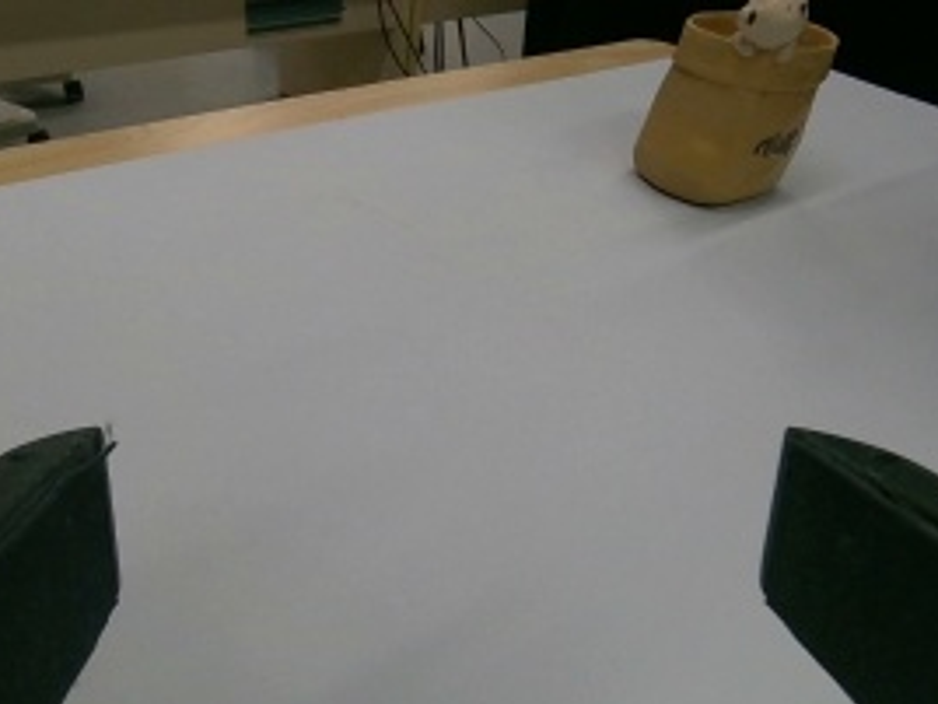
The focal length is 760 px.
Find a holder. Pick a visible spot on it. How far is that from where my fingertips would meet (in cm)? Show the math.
Where the fingertips would meet: pixel (426, 470), depth ≈ 11.4 cm
Holder: pixel (736, 106), depth ≈ 36.3 cm
Forward = object depth - fingertip depth = 36.3 - 11.4 = 24.9 cm
Right of the fingertips ≈ 17.0 cm
Down from the fingertips ≈ -15.8 cm
Straight-line distance = √(forward² + right² + down²) = √(24.9² + 17.0² + (-15.8)²) = 34.0 cm
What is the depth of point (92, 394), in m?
0.265
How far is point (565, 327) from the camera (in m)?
0.308
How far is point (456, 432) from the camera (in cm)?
25.9
